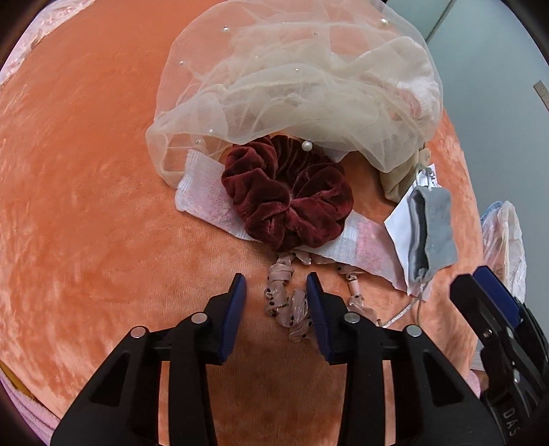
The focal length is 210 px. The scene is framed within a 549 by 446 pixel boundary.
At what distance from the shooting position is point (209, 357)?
6.4 cm

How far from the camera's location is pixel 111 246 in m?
0.108

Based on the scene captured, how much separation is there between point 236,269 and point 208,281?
18 millimetres

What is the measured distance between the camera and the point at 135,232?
0.375 feet

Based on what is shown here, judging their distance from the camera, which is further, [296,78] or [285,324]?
[285,324]

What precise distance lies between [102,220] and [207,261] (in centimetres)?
8.3

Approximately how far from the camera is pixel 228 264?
0.400 ft

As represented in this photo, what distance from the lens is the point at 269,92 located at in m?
0.082

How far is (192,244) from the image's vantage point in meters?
0.121

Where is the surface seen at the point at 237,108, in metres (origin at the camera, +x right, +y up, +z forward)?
(-0.017, 0.052, 0.086)

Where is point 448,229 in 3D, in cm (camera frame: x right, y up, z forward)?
(16.9, -0.6, 15.5)

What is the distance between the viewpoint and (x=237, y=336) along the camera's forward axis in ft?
0.365

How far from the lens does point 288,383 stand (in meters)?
0.108

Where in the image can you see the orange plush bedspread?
(86,206)

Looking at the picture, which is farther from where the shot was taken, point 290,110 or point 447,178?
point 447,178

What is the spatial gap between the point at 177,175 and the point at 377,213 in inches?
5.83

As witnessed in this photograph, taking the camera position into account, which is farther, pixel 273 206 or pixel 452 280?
pixel 452 280

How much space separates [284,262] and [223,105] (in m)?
0.090
